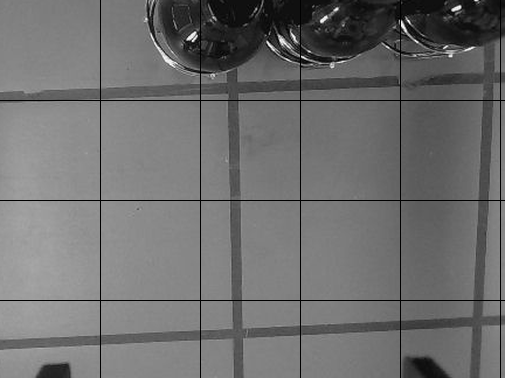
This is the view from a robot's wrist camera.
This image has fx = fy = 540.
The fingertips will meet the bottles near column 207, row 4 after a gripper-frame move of 0.6 cm left, 12.6 cm up and 9.0 cm forward.
